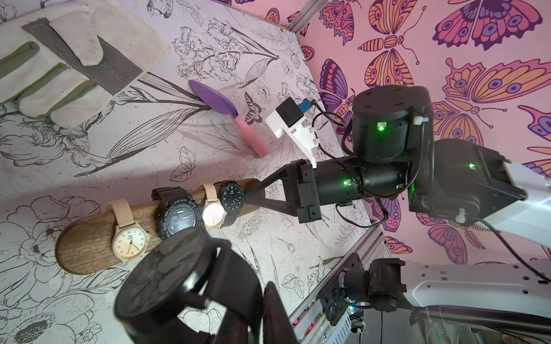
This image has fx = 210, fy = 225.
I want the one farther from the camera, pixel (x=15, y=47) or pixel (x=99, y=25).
pixel (x=99, y=25)
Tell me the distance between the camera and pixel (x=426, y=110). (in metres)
0.214
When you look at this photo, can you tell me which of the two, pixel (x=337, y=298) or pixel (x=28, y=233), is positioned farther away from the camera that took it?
pixel (x=337, y=298)
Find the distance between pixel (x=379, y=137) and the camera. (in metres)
0.231
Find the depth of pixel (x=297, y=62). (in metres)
0.748
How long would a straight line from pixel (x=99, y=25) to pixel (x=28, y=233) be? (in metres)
0.305
